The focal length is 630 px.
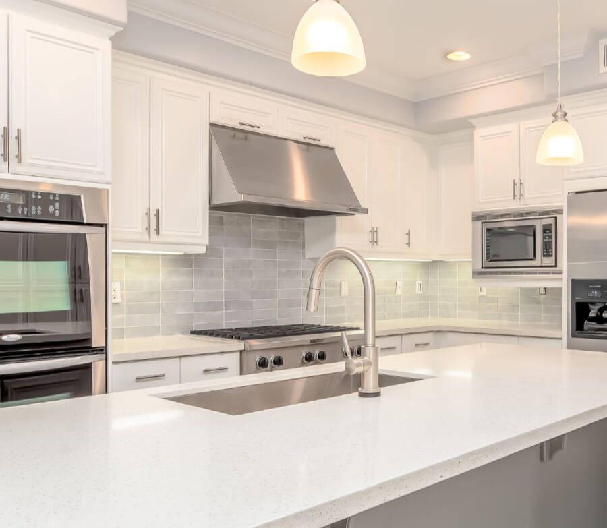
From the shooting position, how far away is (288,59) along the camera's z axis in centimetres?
392

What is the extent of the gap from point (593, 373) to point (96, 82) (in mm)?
2332

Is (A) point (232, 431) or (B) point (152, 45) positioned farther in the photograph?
(B) point (152, 45)

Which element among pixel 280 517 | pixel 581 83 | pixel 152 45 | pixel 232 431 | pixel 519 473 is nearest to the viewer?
pixel 280 517

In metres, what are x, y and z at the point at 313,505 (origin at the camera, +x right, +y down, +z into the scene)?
(0.01, 0.36, 0.94)

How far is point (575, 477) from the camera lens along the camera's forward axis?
2.05 meters

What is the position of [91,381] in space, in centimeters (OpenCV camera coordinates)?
(-91, 50, 269)

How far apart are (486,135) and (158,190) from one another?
8.00 feet

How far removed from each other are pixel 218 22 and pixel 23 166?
148cm

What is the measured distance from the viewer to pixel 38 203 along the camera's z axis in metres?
2.56

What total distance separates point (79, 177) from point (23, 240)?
38 cm

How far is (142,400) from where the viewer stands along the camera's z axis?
171 centimetres

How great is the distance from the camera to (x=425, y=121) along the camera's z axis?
4.78m

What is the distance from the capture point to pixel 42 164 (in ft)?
8.50

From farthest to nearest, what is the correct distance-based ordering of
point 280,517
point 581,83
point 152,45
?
1. point 581,83
2. point 152,45
3. point 280,517

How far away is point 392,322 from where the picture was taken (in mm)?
4863

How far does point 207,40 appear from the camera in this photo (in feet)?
11.5

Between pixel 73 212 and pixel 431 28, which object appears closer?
pixel 73 212

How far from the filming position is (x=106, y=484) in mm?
1021

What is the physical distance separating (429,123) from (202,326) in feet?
7.69

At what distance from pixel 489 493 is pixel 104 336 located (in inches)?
69.1

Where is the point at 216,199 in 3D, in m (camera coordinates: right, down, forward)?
(-0.49, -0.36, 3.49)

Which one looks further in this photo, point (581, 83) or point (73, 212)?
point (581, 83)
